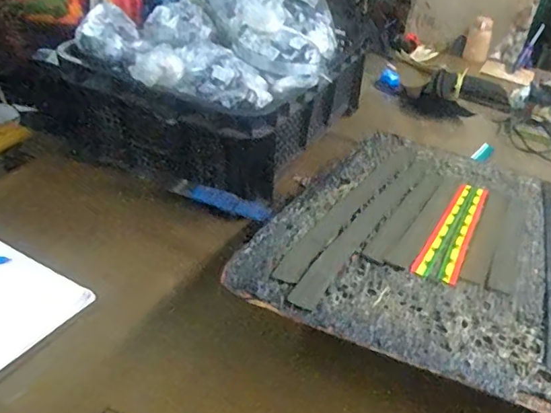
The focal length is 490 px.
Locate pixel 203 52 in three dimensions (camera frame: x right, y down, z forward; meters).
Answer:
(-0.106, -0.242, 0.799)

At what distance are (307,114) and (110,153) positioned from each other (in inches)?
13.74

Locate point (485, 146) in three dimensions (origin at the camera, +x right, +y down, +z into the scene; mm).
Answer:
(496, -143, 1080)

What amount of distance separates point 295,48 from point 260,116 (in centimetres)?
19.1

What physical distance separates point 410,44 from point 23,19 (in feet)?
3.94

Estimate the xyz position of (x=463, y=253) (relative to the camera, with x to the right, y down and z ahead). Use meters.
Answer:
(0.226, 0.057, 0.554)

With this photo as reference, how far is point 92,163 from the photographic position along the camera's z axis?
93.2 cm

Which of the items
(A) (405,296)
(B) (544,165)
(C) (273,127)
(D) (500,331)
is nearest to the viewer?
(D) (500,331)

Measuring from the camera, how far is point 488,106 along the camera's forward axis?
1274 millimetres

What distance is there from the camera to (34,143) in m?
0.96

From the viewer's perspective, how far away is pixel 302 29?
3.287 feet

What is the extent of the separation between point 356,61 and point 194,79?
0.41 meters

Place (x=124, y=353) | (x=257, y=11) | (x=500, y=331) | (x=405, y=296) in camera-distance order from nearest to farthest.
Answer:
(x=500, y=331) < (x=405, y=296) < (x=124, y=353) < (x=257, y=11)

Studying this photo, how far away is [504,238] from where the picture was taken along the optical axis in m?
0.59

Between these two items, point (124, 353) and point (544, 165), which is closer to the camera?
point (124, 353)

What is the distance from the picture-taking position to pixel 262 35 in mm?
855

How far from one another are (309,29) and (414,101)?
1.336 ft

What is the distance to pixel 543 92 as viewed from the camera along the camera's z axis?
114.0cm

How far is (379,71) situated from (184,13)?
26.58 inches

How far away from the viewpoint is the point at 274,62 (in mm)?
836

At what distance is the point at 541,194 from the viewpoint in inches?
28.41

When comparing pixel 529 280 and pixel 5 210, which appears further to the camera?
pixel 5 210

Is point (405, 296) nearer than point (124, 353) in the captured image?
Yes
